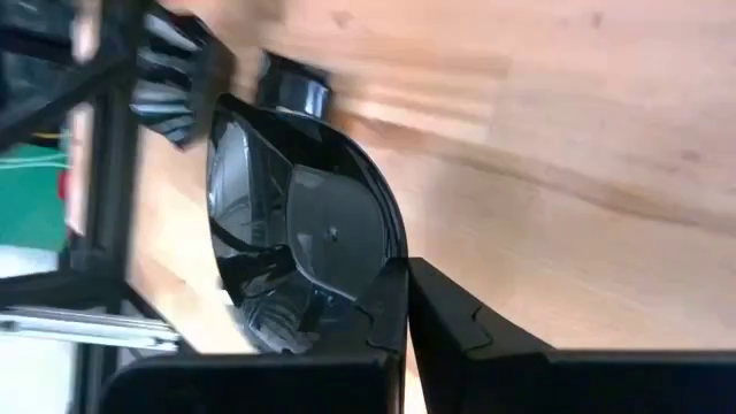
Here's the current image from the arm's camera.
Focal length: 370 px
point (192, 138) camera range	25.9 centimetres.
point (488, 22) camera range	16.4 centimetres.
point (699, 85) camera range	12.5 centimetres.
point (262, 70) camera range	23.0 centimetres.
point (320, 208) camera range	12.8 centimetres.
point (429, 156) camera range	18.5 centimetres.
